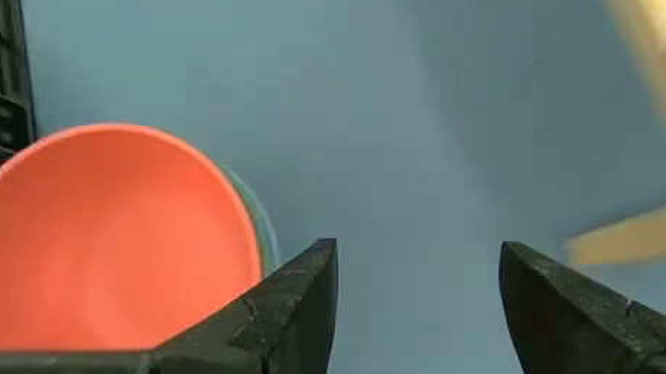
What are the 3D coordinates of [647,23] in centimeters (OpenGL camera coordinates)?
(11.6, 6.0, -16.1)

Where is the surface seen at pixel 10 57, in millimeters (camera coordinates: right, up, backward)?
(-278, 113, -428)

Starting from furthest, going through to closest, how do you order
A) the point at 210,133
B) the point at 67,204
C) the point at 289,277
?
the point at 210,133 > the point at 67,204 > the point at 289,277

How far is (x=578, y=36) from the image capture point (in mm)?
334

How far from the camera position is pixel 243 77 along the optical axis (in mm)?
367

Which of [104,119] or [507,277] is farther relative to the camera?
[104,119]

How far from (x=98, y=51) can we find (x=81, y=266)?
207 millimetres

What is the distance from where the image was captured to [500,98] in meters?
0.33

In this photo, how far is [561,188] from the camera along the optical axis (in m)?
0.31

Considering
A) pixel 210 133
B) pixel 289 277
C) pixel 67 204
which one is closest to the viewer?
pixel 289 277

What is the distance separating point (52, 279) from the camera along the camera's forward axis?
27.2 cm

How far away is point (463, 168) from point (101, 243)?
9.17 inches

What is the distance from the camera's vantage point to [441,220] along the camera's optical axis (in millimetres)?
319

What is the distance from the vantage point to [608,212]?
0.30 m

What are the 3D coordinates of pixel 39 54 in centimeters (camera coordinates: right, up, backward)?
(-24.7, 11.3, -41.6)

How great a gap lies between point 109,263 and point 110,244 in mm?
11

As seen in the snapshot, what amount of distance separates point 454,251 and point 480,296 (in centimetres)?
3.4

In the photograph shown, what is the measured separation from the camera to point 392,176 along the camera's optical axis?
0.33 meters

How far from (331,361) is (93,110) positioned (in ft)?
0.88

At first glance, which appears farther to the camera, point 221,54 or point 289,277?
point 221,54

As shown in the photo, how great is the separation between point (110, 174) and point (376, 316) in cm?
18.2

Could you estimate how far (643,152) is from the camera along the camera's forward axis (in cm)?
30.8

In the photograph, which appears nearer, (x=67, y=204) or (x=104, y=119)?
(x=67, y=204)
